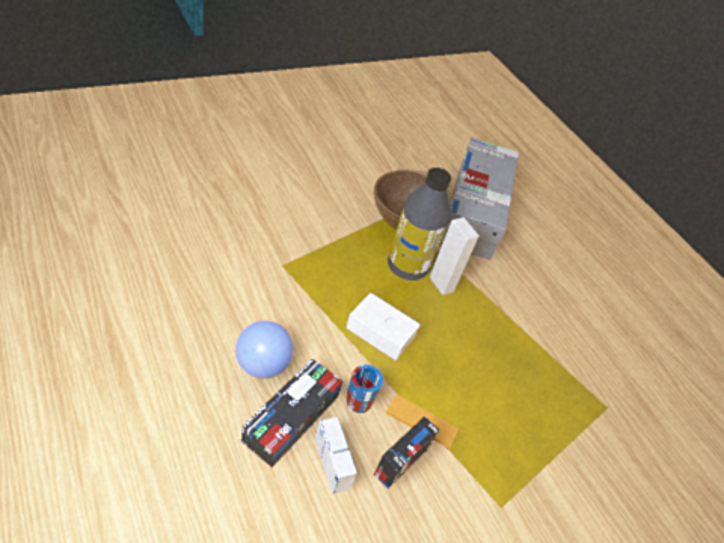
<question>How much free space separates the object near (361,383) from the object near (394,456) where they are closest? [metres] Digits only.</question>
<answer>0.054</answer>
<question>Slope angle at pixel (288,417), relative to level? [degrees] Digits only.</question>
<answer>0</answer>
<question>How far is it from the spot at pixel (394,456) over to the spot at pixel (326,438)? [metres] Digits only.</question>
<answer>0.071</answer>
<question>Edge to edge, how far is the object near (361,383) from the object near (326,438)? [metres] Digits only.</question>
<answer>0.038</answer>
